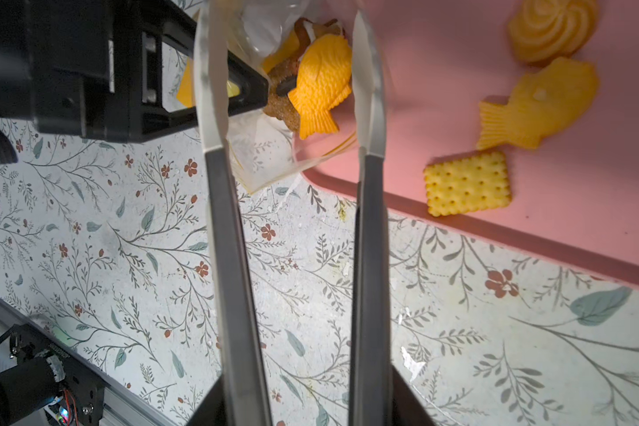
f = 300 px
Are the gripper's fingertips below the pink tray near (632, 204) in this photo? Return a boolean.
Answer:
true
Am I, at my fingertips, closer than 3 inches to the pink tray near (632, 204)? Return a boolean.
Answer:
false
